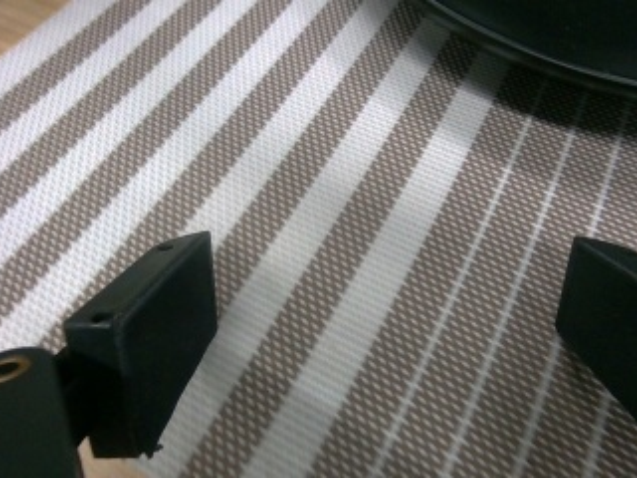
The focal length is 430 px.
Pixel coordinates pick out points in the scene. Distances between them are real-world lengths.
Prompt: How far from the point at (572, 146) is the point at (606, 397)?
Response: 69 mm

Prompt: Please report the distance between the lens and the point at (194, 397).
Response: 95 mm

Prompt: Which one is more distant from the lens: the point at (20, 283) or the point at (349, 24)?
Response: The point at (349, 24)

